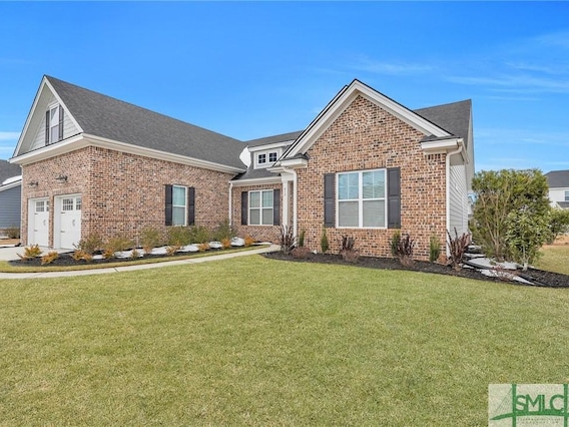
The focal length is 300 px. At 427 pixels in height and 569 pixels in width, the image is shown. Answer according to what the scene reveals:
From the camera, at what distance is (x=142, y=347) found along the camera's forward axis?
3.67m

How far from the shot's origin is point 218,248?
46.5 feet

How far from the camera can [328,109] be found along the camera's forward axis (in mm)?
11285

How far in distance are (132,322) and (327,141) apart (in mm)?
9228

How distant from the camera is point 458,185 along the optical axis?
561 inches

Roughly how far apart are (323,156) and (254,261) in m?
4.81

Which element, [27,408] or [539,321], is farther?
[539,321]

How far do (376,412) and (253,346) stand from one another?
5.40ft

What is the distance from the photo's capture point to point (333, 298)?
566 centimetres

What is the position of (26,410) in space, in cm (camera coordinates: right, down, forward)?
(-222, 169, 248)

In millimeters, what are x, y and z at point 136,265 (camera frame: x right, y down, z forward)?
(-4711, 1638, 9345)

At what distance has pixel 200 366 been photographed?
10.6ft

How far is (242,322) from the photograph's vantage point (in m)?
4.49

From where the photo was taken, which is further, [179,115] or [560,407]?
[179,115]

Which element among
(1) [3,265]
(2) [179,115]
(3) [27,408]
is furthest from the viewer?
(2) [179,115]

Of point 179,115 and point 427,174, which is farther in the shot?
point 179,115

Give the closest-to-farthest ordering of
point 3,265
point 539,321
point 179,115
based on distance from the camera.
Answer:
point 539,321 < point 3,265 < point 179,115

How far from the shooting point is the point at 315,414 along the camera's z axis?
97.9 inches

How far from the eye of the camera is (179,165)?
1529 cm

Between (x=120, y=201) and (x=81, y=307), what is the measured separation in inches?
338

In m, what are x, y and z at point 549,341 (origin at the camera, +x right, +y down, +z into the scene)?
(3.39, 1.64, 4.02)

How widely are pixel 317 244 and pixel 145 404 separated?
941cm

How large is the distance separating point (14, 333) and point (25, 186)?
1604cm
